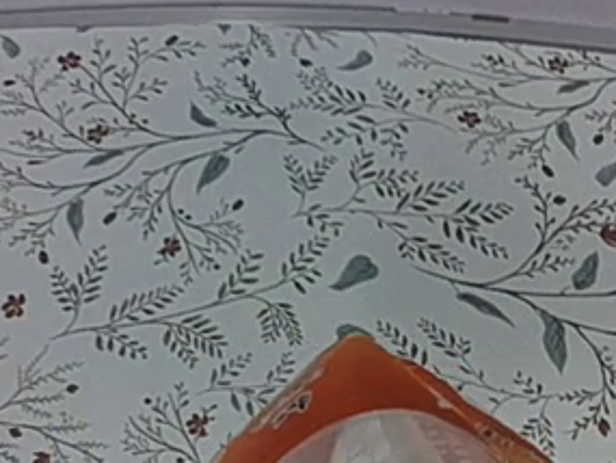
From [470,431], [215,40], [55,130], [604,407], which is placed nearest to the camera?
[470,431]

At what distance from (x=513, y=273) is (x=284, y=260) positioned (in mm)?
144

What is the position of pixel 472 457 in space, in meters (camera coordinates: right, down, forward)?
(0.028, 0.039, 0.119)

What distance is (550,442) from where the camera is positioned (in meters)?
0.40

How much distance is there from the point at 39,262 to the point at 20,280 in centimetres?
1.7

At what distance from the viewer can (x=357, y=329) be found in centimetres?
43.4

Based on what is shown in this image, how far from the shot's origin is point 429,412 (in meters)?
0.12

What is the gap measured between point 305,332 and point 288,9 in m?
0.26

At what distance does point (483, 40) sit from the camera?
0.54 m

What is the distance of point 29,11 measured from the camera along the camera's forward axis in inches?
21.90

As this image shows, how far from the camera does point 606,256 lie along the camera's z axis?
455 mm

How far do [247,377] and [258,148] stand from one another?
157 mm

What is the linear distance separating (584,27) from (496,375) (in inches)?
11.94

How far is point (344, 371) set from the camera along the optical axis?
13.4 centimetres

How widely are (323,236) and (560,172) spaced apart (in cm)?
17.1

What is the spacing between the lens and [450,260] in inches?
17.88

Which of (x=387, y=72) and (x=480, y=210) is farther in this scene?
(x=387, y=72)

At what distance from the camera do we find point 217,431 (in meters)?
0.41

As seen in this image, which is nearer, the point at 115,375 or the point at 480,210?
the point at 115,375

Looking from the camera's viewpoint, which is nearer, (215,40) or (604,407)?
(604,407)

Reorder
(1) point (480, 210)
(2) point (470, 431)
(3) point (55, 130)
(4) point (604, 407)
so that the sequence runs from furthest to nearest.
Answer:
(3) point (55, 130) > (1) point (480, 210) > (4) point (604, 407) > (2) point (470, 431)

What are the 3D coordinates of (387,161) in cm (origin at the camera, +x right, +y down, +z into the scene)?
(5.3, -4.7, 48.8)

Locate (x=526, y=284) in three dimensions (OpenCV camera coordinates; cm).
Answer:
(13.6, 3.3, 44.6)
